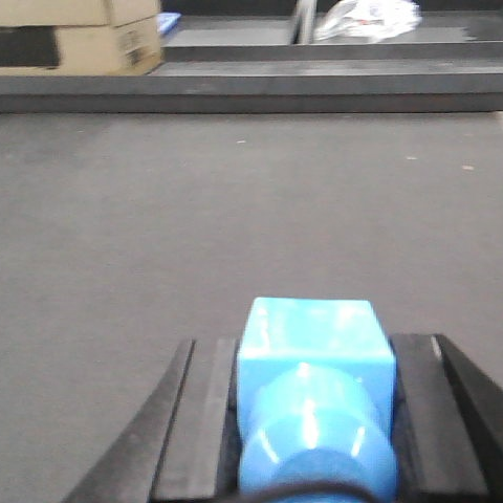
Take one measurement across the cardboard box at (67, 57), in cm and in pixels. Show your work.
True size ≈ 8.7 cm
Edges: (66, 27), (69, 74)
Apparent size = √((69 - 66)² + (74 - 27)²) = 47 px
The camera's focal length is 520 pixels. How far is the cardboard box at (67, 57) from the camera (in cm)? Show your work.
Depth = focal length × true size / apparent size = 520 × 8.7 / 47 = 96.3 cm
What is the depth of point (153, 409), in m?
0.092
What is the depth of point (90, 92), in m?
1.027
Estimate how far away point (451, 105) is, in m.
1.021
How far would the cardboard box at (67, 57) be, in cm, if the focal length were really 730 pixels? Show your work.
Depth = focal length × true size / apparent size = 730 × 8.7 / 47 = 135.1 cm
